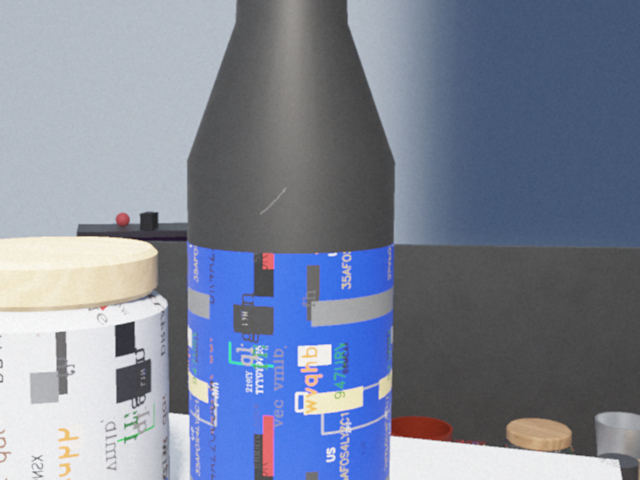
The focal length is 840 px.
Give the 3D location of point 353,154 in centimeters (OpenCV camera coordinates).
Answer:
(0.9, -2.2, 22.0)

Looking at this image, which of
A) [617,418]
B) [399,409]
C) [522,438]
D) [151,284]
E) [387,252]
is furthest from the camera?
[399,409]

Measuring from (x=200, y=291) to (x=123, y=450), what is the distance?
0.07 meters

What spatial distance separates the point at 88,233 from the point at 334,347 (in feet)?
6.87

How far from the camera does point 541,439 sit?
0.93 meters

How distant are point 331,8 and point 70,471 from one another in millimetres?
156

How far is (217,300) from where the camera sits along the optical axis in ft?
0.74

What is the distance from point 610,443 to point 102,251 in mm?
951

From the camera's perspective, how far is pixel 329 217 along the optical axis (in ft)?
0.71

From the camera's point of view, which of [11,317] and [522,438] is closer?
[11,317]

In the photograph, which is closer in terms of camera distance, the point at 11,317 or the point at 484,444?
the point at 11,317

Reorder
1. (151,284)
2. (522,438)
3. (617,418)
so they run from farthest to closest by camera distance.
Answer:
1. (617,418)
2. (522,438)
3. (151,284)

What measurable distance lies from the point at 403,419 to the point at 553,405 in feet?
1.16

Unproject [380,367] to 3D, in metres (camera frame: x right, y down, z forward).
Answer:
(0.017, 0.036, 0.235)

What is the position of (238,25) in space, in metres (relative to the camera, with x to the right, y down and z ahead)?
(-0.022, -0.059, 0.231)

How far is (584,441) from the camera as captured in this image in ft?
4.51

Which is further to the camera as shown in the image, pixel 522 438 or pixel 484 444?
pixel 484 444

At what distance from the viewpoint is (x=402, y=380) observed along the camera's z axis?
1.37 m

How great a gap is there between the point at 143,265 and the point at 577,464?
0.739 ft

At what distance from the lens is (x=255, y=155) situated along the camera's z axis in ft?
0.71

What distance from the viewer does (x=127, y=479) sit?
0.871ft

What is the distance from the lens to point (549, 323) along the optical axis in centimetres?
135.3

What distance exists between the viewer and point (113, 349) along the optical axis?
257 mm
